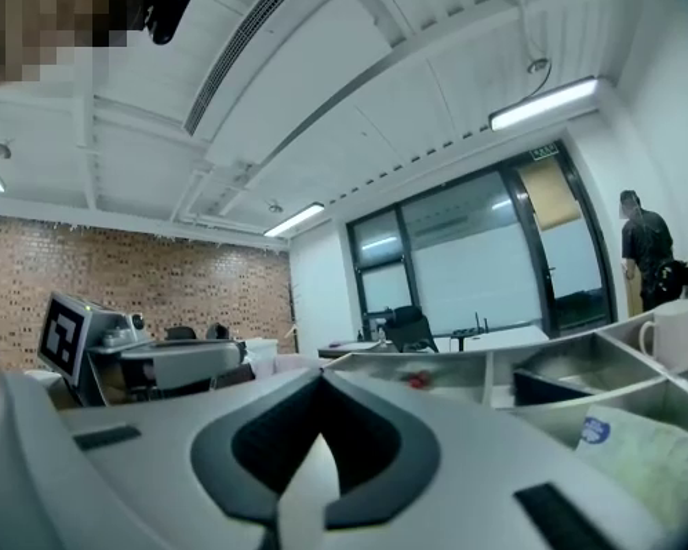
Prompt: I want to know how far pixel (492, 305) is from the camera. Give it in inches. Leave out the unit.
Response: 96.9

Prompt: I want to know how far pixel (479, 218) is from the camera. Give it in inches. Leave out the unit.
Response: 100.6

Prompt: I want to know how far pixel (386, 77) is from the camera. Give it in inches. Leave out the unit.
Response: 45.4

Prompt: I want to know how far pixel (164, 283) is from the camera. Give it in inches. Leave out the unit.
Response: 95.5

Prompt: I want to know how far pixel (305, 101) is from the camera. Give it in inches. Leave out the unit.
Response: 45.2

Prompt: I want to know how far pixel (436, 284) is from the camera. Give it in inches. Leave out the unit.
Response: 114.0

